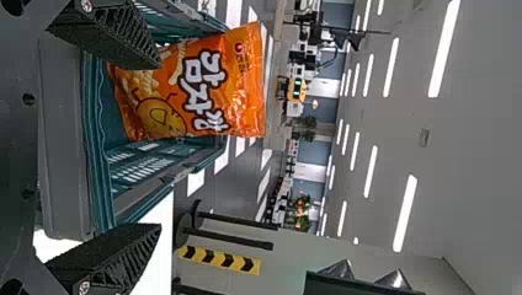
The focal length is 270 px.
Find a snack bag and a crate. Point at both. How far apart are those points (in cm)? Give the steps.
Snack bag: at (192, 98), depth ≈ 37.9 cm
Crate: at (107, 176), depth ≈ 19.3 cm
Difference across the image ≈ 9.0 cm
Depth difference = 37.9 - 19.3 = 18.6 cm
Distance = sqrt(difference across the image^2 + depth difference^2) = sqrt(9.0^2 + 18.6^2) = 20.7 cm
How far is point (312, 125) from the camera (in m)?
12.578
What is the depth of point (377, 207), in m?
5.350
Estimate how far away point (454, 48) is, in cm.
325.7
